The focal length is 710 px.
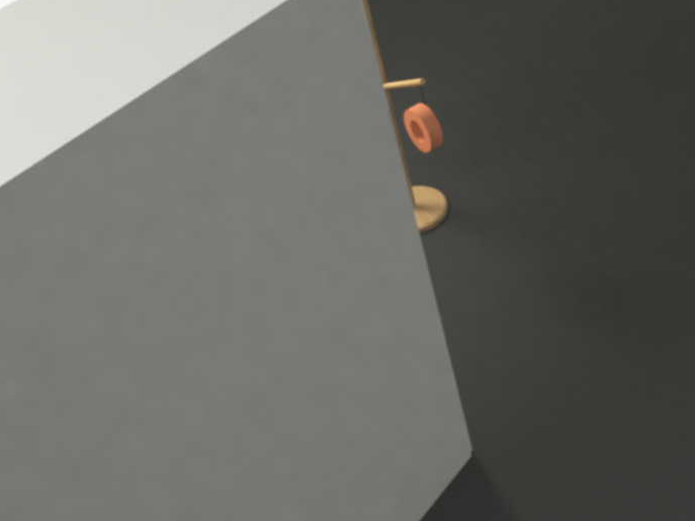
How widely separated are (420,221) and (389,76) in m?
0.518

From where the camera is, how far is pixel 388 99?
102.5 cm

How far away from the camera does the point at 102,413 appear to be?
42.7 centimetres

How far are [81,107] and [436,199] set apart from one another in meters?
0.825

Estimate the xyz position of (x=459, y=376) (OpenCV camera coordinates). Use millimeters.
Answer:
(143, 148, 906)

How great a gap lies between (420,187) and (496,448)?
50.7 centimetres

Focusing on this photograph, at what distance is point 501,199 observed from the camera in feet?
3.738

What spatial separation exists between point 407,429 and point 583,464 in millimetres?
225

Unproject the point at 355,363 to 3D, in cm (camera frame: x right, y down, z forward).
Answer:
(0.7, 8.6, 59.6)

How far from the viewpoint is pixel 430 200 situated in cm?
116.0

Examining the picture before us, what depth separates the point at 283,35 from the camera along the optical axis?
432 millimetres

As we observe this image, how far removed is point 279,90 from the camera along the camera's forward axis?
443mm

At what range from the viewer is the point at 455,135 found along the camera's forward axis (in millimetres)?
1305

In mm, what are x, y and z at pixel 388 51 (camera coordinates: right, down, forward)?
(94, -472, 1615)

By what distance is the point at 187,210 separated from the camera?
1.389 feet

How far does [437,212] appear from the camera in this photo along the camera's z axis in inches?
44.61
